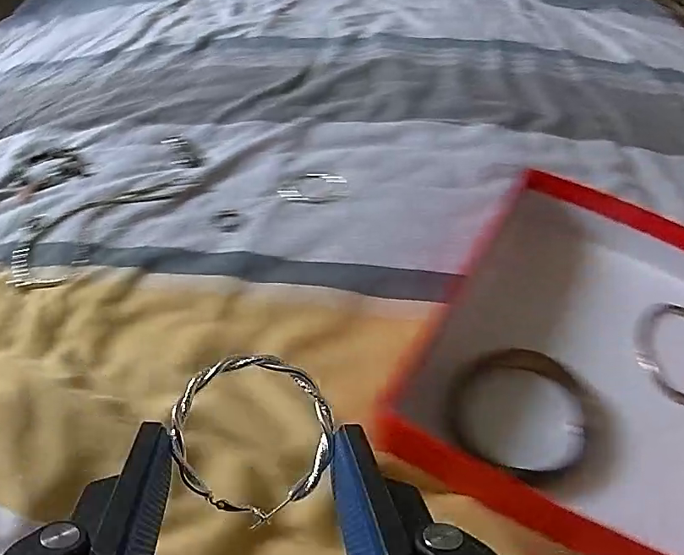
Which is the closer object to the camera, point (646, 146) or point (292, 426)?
point (292, 426)

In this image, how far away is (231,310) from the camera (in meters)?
0.291

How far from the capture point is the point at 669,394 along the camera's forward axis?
23.9 cm

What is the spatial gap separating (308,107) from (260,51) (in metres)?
0.194

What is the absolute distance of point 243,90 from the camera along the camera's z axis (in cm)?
51.1

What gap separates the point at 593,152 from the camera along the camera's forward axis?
395 millimetres

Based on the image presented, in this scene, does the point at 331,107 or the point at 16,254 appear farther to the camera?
the point at 331,107

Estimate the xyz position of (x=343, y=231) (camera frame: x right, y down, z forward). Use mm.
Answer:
(1, -30, 339)

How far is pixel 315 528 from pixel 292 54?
54.2cm

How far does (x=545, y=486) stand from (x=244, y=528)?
135mm

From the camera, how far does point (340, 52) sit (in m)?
0.584

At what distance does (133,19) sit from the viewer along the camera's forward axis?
80.9 cm

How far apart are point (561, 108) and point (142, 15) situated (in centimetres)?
72.9

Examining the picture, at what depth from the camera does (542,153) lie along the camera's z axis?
0.393 metres

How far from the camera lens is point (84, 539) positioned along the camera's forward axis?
0.065 meters

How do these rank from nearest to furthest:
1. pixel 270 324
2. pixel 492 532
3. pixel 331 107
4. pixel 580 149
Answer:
1. pixel 492 532
2. pixel 270 324
3. pixel 580 149
4. pixel 331 107

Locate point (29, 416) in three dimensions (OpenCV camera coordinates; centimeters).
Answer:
(-15.7, 7.1, 22.4)
